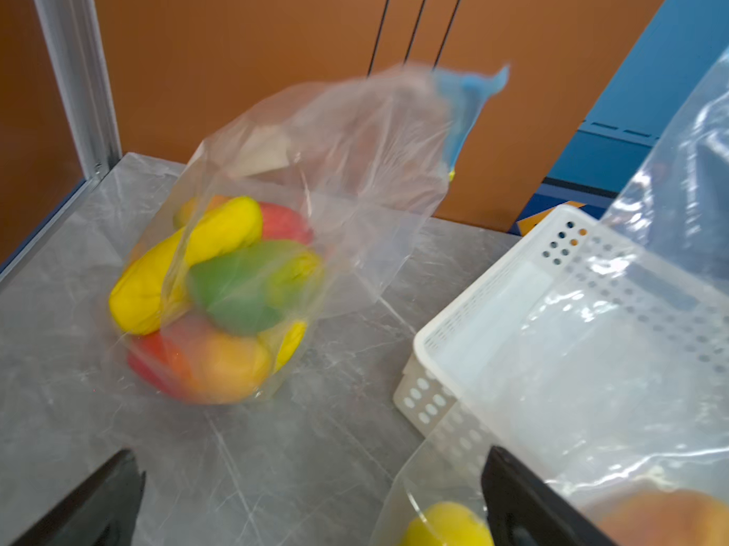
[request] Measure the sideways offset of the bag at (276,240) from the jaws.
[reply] left: 2.5 centimeters
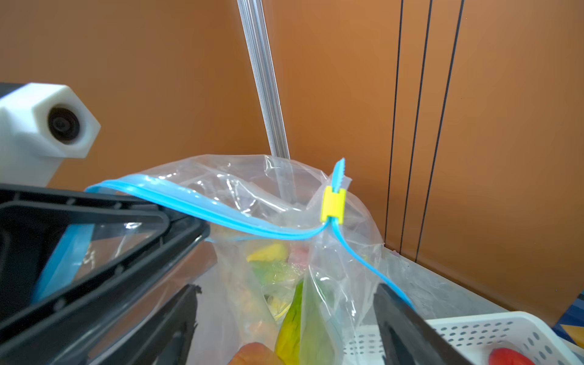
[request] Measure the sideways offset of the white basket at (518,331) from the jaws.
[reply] right: 32.7 centimeters
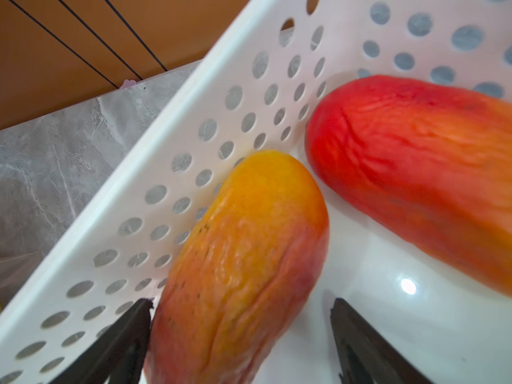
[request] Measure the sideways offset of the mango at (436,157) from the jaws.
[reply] right: 6.3 centimeters
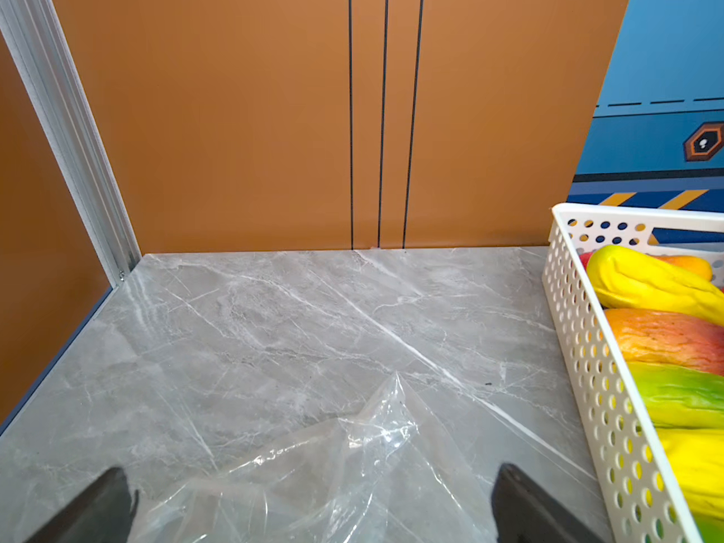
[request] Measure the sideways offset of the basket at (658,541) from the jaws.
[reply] right: 17.2 centimeters
